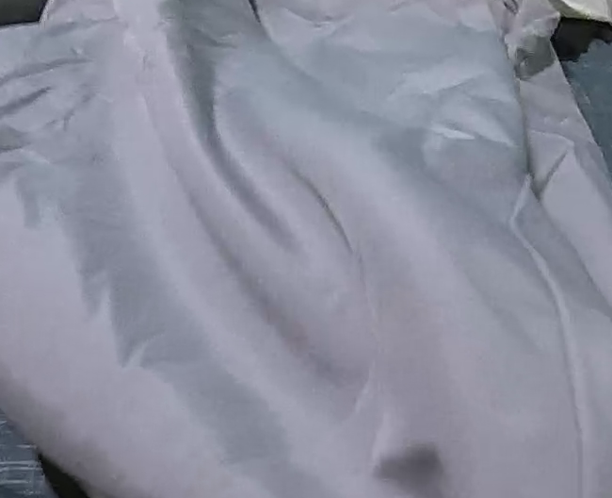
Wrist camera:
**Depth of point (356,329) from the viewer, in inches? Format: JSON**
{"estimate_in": 5.5}

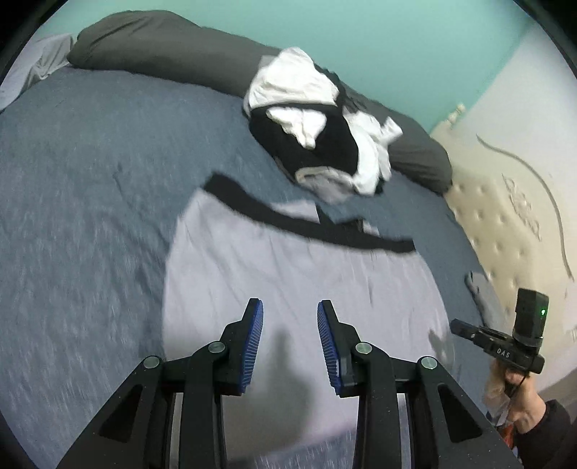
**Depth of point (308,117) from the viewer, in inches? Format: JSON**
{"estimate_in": 19.8}

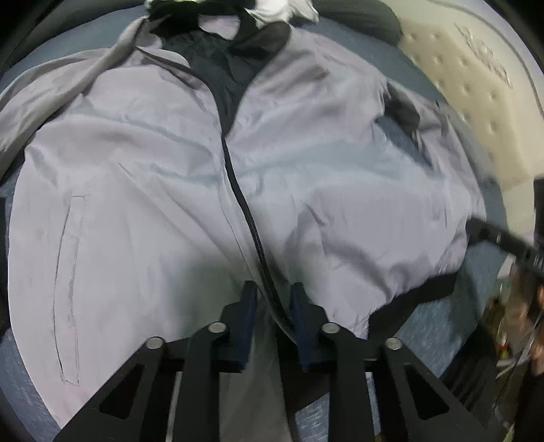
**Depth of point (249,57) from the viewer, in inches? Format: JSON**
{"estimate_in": 9.0}

